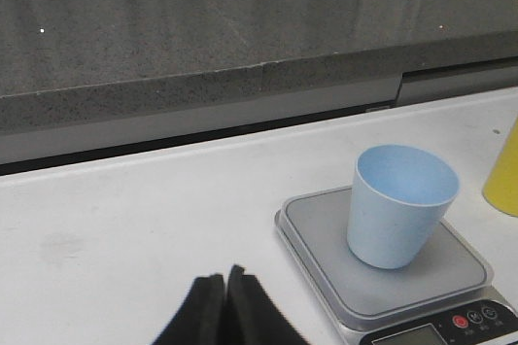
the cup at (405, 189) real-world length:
10.1 cm.
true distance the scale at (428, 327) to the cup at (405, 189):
11.3 cm.
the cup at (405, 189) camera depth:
40.5 cm.
